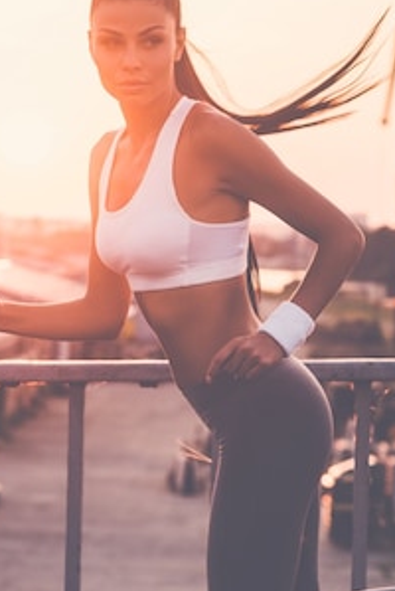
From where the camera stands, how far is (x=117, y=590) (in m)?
33.7

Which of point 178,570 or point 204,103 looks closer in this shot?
point 204,103

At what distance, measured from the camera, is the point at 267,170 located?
126 inches

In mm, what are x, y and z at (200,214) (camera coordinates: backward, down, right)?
(-3228, -157, 6)

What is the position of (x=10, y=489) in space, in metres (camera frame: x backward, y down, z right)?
(-45.05, 5.30, -5.13)

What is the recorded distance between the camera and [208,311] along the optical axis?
3.29 m

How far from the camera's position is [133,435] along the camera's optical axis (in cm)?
5853

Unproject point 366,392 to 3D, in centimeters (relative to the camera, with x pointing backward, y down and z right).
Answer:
(-420, 25, 43)

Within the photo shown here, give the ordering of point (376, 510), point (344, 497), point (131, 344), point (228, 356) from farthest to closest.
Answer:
point (131, 344) → point (344, 497) → point (376, 510) → point (228, 356)

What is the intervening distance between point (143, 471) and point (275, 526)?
154ft

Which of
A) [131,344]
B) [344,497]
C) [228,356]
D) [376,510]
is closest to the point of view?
[228,356]

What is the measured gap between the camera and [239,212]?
3278mm

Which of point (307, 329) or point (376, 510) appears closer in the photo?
point (307, 329)

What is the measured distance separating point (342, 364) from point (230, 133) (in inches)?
43.5

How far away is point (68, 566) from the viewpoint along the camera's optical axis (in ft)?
13.9

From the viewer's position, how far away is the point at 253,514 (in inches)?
128

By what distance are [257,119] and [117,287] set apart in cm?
49

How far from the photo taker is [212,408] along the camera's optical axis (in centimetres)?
333

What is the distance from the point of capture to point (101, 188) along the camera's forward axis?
3382mm

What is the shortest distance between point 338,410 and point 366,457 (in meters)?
0.89

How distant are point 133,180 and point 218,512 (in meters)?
0.69

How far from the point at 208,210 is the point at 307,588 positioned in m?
0.87

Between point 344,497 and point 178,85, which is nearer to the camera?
point 178,85
